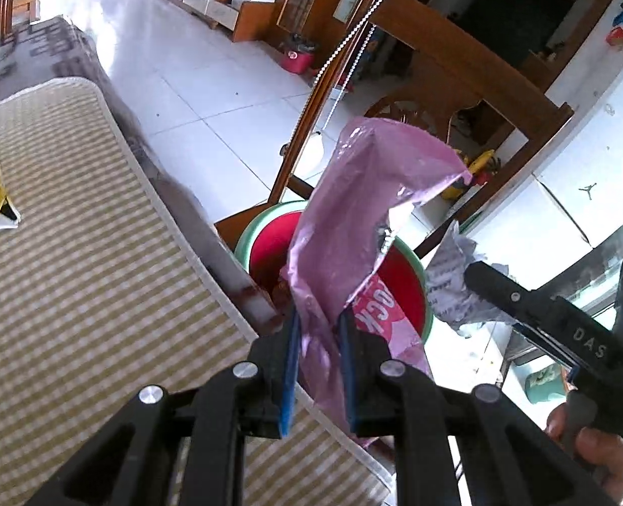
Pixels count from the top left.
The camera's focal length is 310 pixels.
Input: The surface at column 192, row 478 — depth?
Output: 2 in.
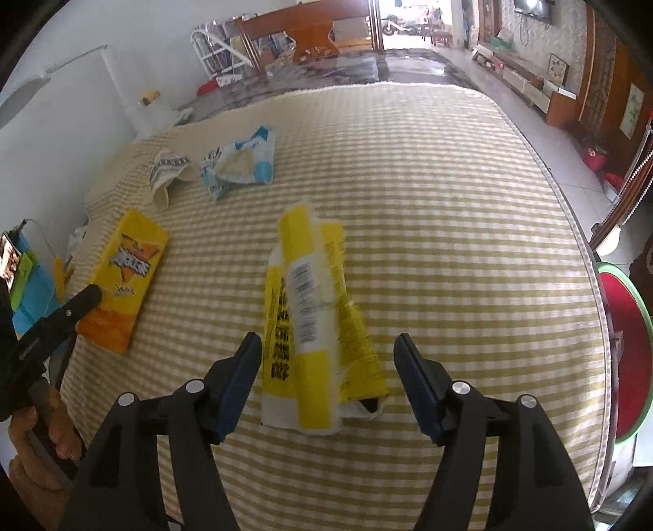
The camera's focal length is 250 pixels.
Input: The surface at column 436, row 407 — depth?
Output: 3 in.
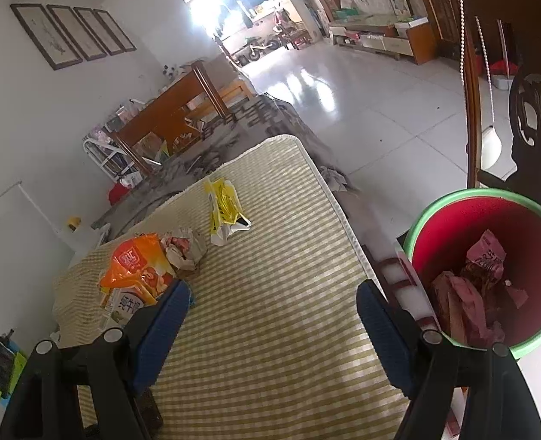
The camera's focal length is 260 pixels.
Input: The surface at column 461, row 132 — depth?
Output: 47 in.
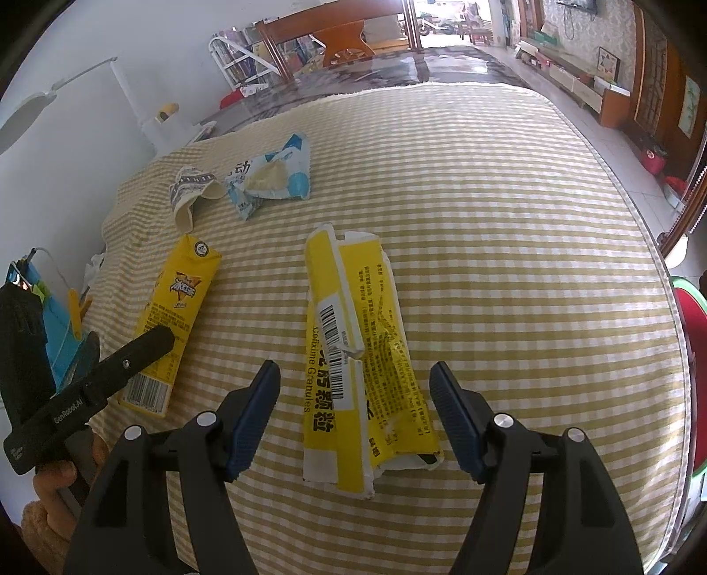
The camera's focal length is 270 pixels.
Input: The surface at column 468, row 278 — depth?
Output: 6 in.
